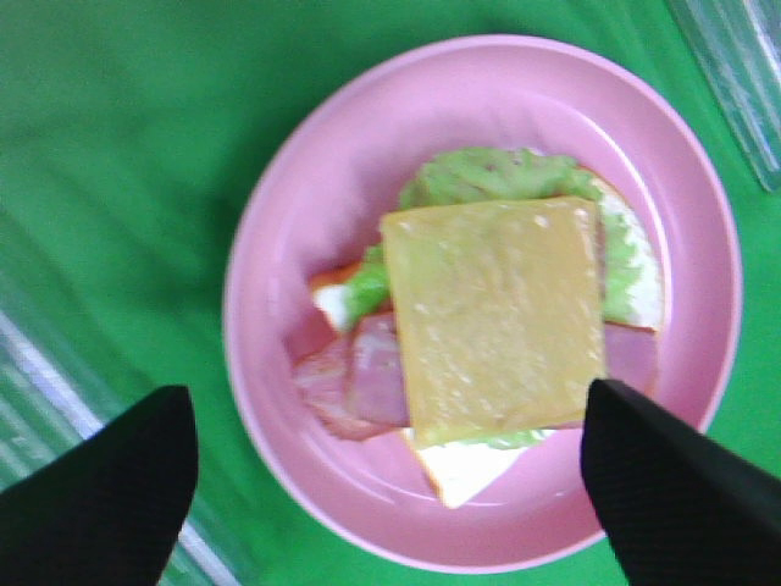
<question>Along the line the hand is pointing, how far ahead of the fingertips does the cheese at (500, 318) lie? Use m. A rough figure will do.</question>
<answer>0.10</answer>
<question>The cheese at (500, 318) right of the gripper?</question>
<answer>yes</answer>
